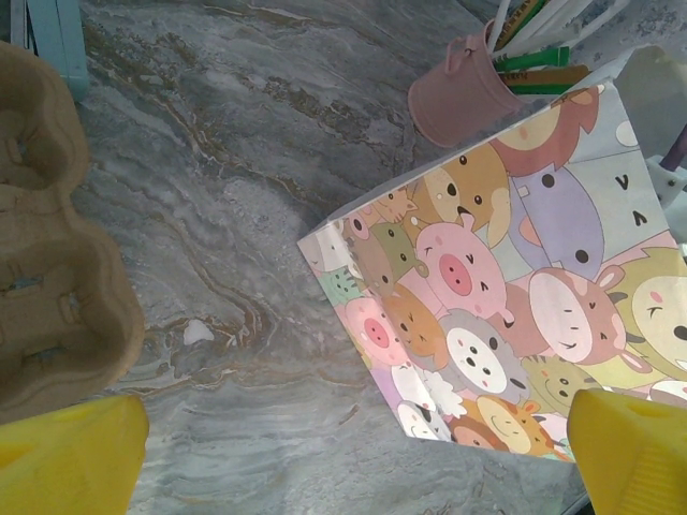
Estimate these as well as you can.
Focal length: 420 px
Query: Seen from the wrist camera, should the robot steer its gripper left or right to retreat from the brown pulp cup carrier?
[a] right [b] left
Result: [a] right
Query: Is the brown pulp cup carrier neither right of the centre nor in the exact middle of the photo?
[a] yes [b] no
Result: [a] yes
Query: Which side of the image centre is crowded by the pink bucket located at 462,96, right or left?
[a] left [b] right
Result: [b] right
